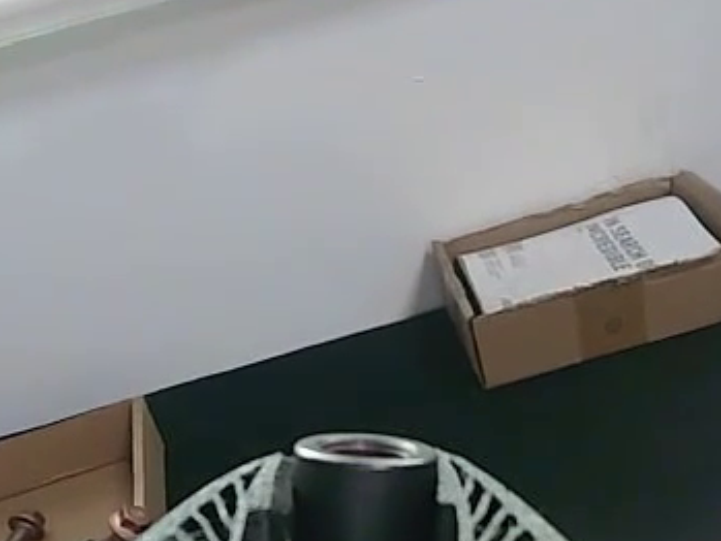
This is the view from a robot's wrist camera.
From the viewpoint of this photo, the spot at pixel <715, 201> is 570 millimeters away.
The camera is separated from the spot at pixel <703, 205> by 580 millimeters.
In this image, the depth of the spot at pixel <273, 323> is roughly 620 millimeters.
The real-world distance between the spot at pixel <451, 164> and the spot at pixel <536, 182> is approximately 60 millimeters.
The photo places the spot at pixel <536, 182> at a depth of 610 millimeters.
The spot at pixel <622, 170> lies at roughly 617 millimeters from the camera.
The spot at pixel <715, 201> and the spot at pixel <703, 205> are 11 millimeters apart.
